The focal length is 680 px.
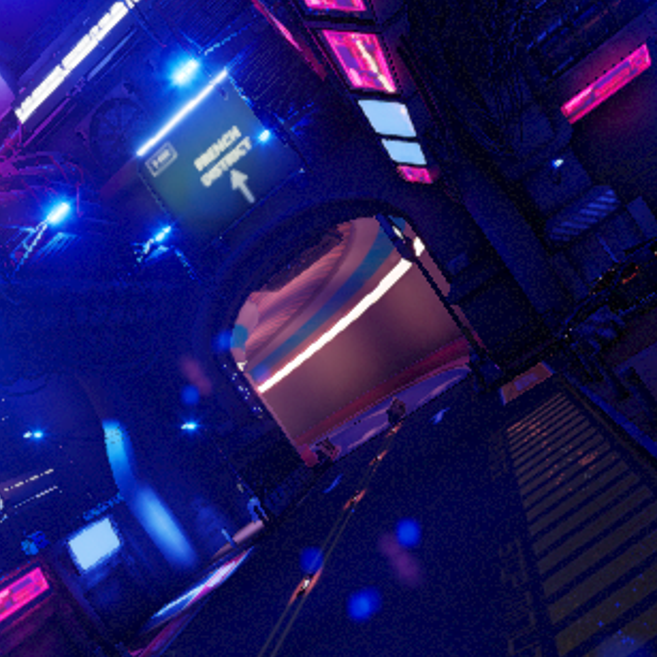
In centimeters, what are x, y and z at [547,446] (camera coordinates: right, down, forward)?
(464, 263, 1470)

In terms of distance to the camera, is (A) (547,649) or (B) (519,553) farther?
(B) (519,553)

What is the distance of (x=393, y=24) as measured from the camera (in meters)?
14.0

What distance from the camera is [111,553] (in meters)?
27.6

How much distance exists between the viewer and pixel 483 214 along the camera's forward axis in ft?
101

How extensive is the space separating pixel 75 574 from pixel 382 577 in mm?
17501

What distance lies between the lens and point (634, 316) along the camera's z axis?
2315cm

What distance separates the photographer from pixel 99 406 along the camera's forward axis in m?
32.8

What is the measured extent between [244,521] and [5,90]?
2709 cm

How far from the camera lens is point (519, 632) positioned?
770cm

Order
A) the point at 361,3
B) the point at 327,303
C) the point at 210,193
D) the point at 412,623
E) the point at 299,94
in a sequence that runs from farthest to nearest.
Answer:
the point at 327,303, the point at 210,193, the point at 299,94, the point at 361,3, the point at 412,623

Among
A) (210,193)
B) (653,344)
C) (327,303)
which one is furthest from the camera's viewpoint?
(327,303)

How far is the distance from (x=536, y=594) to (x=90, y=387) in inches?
1127

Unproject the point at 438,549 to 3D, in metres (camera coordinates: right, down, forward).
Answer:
(2.06, 4.21, 12.48)

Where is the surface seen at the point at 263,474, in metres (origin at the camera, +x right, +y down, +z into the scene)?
(-3.17, 7.17, 32.05)

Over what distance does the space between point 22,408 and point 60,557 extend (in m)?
13.5

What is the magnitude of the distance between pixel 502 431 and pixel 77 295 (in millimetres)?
17186

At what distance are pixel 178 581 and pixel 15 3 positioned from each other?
3837 cm

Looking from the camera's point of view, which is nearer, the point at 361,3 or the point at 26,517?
the point at 361,3

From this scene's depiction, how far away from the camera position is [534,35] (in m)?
31.4

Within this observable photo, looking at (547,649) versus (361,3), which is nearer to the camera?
(547,649)

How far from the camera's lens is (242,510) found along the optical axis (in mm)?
35525

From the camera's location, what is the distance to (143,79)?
3917cm
